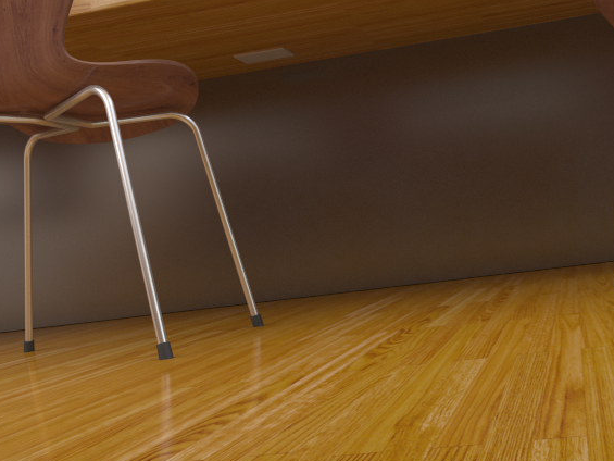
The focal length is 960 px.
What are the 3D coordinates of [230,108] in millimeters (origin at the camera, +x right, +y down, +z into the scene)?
(-186, -299, 2357)

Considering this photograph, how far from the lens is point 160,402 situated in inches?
32.2

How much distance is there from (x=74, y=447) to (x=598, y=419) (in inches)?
13.5

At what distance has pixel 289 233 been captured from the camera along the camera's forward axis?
232cm

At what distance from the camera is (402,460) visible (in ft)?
1.60

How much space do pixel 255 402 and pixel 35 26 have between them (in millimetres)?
742

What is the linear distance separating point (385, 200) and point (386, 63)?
0.32m

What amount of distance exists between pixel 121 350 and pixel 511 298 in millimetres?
580

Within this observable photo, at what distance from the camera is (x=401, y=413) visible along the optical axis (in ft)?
2.02

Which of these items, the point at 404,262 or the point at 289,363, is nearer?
the point at 289,363

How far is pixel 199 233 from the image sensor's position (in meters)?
2.38

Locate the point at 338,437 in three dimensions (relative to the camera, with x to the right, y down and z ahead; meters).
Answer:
(0.02, 0.12, 0.57)

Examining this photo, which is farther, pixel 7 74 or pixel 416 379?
pixel 7 74

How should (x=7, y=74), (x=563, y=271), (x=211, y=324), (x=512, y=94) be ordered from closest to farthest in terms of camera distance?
1. (x=7, y=74)
2. (x=211, y=324)
3. (x=563, y=271)
4. (x=512, y=94)

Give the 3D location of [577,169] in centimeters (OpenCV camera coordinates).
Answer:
(61, -14, 214)

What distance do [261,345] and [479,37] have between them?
4.01ft

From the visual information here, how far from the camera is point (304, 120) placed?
231 centimetres

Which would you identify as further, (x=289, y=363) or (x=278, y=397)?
(x=289, y=363)

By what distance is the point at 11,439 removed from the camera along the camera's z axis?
2.38ft

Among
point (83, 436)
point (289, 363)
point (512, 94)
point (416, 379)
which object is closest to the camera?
point (83, 436)

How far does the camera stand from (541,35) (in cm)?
215

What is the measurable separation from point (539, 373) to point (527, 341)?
0.64ft

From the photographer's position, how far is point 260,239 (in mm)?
2339
